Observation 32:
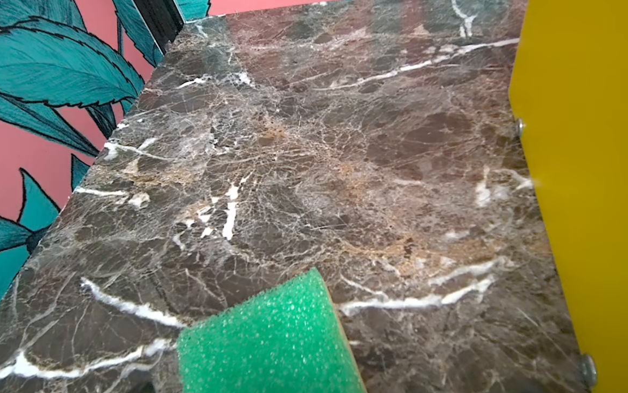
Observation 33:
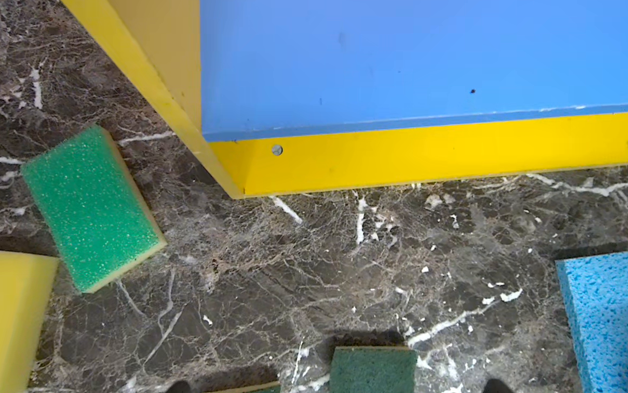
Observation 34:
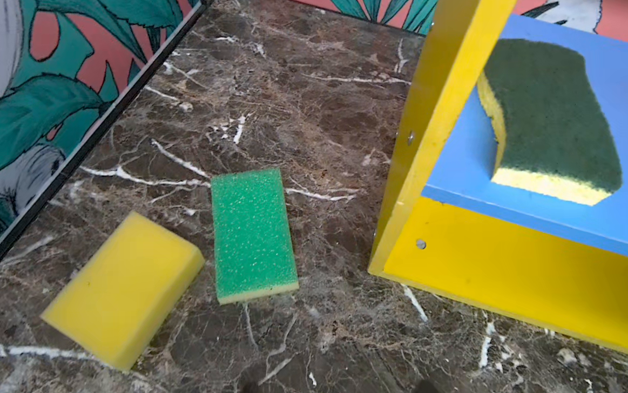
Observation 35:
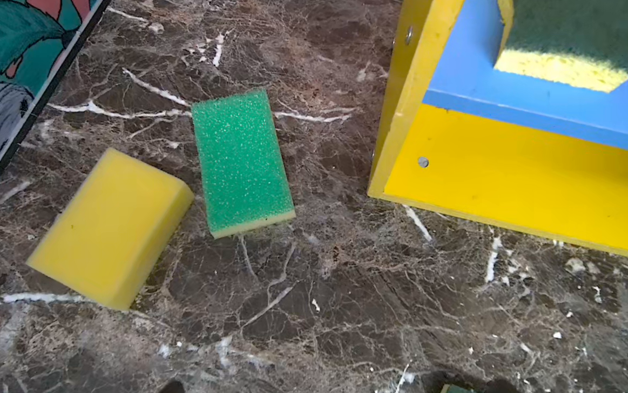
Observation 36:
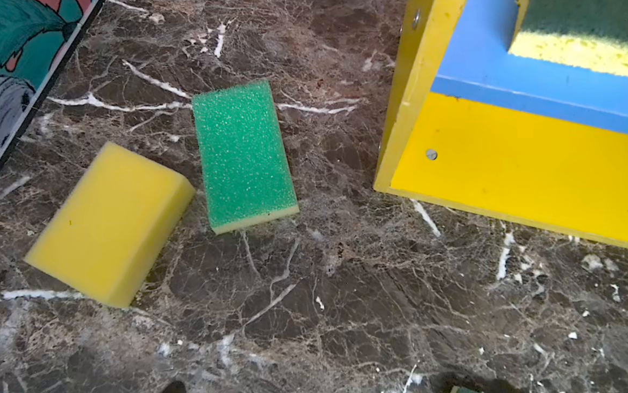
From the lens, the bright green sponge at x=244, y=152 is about 30.2 cm away.
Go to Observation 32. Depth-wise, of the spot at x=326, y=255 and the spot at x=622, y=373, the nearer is the spot at x=622, y=373.
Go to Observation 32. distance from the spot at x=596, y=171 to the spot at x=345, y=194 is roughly 12.5 cm
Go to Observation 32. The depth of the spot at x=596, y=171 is 12.7 cm.
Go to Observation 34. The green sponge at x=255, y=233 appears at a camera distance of 33.4 cm.
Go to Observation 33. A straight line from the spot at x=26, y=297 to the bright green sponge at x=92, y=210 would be 7.4 cm long.
